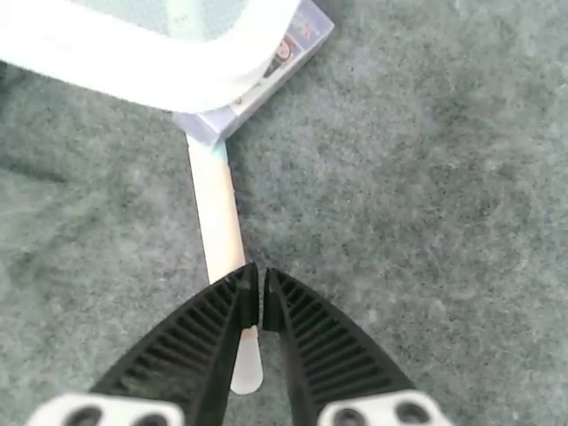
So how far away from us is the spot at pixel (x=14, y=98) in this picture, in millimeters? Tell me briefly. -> The spot at pixel (x=14, y=98) has a depth from the camera of 140 millimeters.
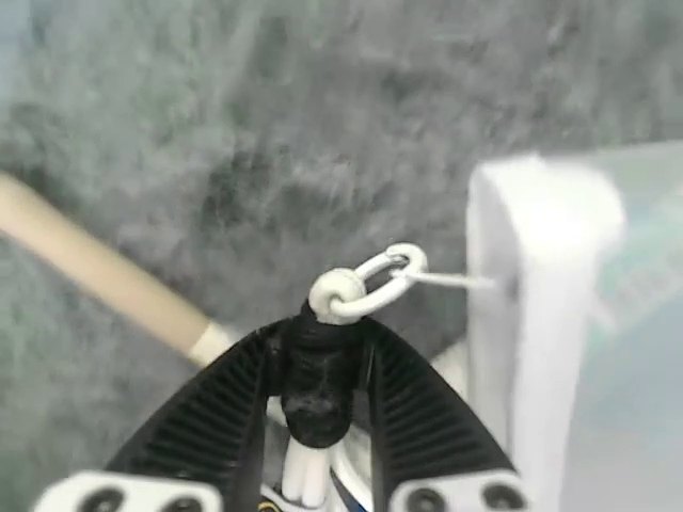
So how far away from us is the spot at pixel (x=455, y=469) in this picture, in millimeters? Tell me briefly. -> The spot at pixel (x=455, y=469) has a depth from the camera of 82 millimeters.
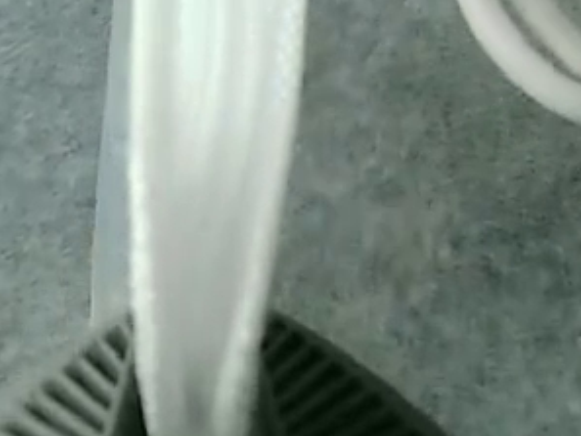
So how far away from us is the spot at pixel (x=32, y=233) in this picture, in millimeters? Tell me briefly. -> The spot at pixel (x=32, y=233) has a depth from the camera of 326 millimeters.
